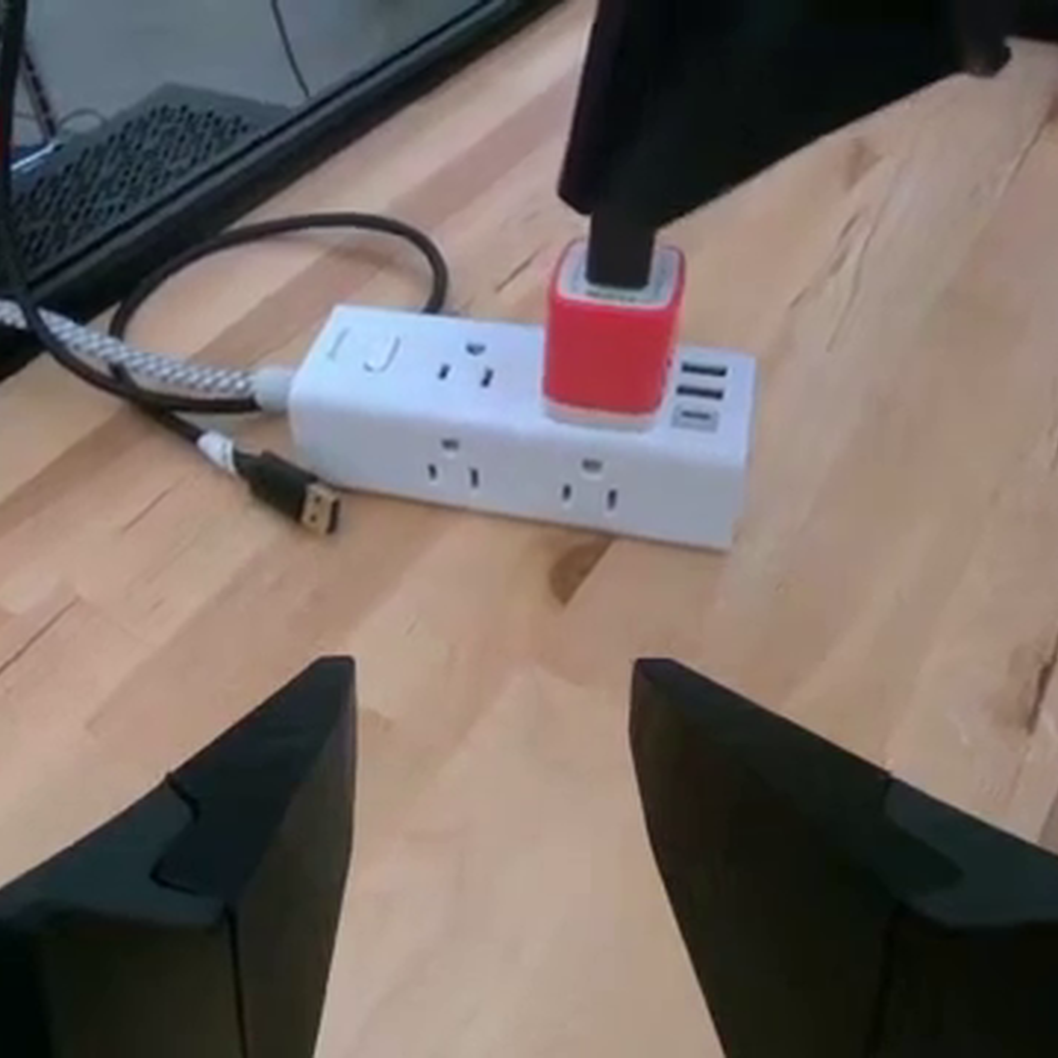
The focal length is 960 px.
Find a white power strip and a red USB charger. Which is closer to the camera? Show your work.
White power strip: at (498, 430), depth ~ 26.3 cm
Red USB charger: at (615, 330), depth ~ 23.2 cm
Depths: 23.2 < 26.3
Closer to the camera: red USB charger
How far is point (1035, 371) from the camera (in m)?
0.316
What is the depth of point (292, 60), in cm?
229.0
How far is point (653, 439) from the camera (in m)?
0.253
